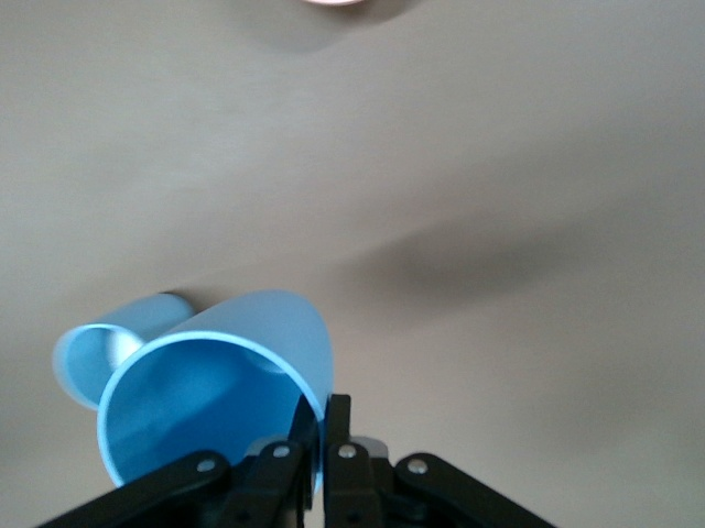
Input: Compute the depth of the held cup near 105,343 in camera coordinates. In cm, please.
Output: 38.7 centimeters
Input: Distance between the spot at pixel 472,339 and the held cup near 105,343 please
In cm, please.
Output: 34.9 centimeters
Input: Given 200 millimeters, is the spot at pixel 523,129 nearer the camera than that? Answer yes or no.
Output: No
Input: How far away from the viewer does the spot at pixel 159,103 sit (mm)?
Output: 375 millimeters
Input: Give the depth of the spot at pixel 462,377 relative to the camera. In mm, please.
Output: 441 millimeters
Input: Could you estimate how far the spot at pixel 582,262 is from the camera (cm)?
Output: 40.2 centimeters
